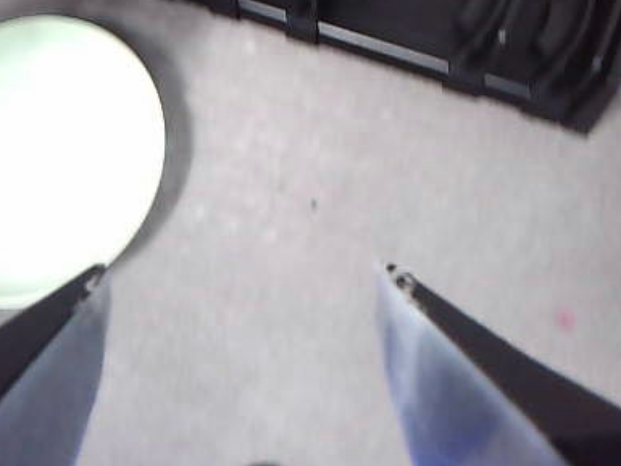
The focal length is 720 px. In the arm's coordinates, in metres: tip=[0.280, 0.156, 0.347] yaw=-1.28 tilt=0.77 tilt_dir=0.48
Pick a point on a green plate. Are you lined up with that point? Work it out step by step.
Green plate: pixel (25, 157)
Where the gripper would land, going straight down: (350, 400)
Offset right in the picture ≈ -0.224 m
Offset up in the picture ≈ 0.163 m
Picture right, in the arm's axes = (cos(yaw), sin(yaw)) = (cos(-1.28), sin(-1.28)) = (0.287, -0.958)
Picture up, in the arm's axes = (-sin(yaw), cos(yaw)) = (0.958, 0.287)
Move = offset right × picture right + offset up × picture up = -0.224 × (0.287, -0.958) + 0.163 × (0.958, 0.287) = (0.092, 0.261) m
Target = tip + move = (0.280, 0.156) + (0.092, 0.261) = (0.372, 0.417) m
Distance to move = √(0.092² + 0.261²) = 0.277 m
Lined up (within 0.02 m)? 0.277 ≥ 0.02, so no
